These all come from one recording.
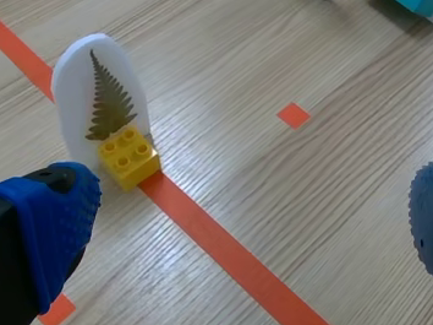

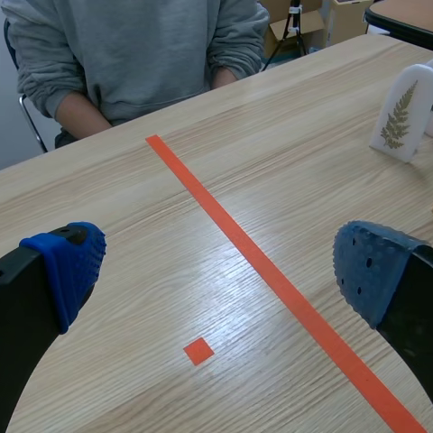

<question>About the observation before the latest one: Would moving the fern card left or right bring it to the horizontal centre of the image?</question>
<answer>Right</answer>
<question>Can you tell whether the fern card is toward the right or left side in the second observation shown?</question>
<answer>Right</answer>
